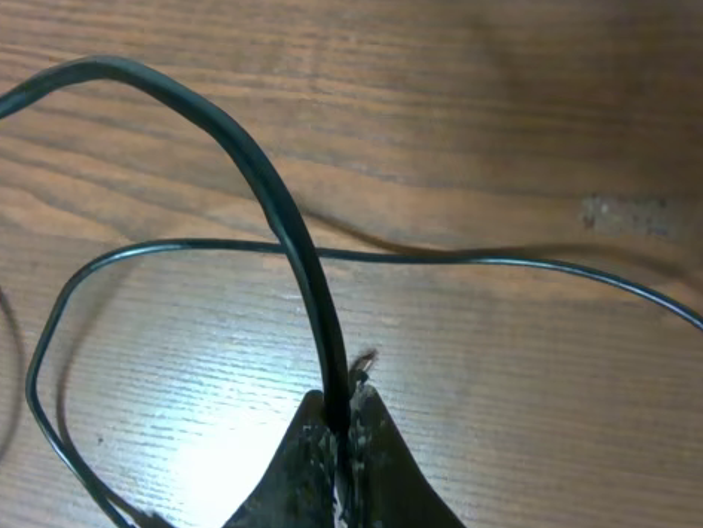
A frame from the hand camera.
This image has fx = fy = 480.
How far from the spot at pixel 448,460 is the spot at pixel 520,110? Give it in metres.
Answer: 0.163
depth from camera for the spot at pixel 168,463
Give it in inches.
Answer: 9.3
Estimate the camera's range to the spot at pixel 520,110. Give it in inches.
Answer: 8.6
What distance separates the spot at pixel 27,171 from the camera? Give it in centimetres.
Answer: 23.8
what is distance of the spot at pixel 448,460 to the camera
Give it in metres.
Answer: 0.226
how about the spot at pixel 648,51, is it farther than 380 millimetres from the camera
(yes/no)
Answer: No.
